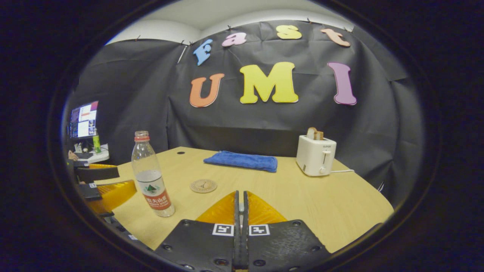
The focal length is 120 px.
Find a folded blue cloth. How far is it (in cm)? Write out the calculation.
Position in the image: (242, 161)
Endpoints: (209, 157), (277, 165)
Span in pixels = √((277 − 209)² + (165 − 157)²) = 68 px
Actual span ≈ 32.8 cm
Depth = focal length × actual span / span in pixels = 120 × 32.8 / 68 = 57.9 cm
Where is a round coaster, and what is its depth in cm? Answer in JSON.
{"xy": [203, 186], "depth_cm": 34.2}
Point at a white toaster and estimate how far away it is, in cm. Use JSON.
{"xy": [315, 155], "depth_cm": 39.0}
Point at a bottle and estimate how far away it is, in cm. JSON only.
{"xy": [152, 177], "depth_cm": 16.2}
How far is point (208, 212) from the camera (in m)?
0.087
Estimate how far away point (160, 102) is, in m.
0.798
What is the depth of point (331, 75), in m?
0.436
